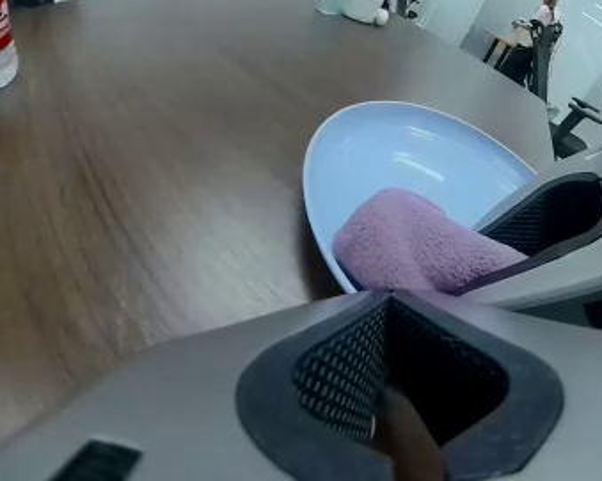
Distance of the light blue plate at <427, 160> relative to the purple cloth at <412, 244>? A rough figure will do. 0.15 m
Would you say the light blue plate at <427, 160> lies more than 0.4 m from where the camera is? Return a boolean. False
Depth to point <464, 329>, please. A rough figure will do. 0.07 m
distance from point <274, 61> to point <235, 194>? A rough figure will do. 0.22 m
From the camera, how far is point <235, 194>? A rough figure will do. 0.18 m
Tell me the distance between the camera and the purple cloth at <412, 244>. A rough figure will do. 0.12 m
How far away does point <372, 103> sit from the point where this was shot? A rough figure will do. 0.21 m
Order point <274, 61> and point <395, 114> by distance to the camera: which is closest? Point <395, 114>
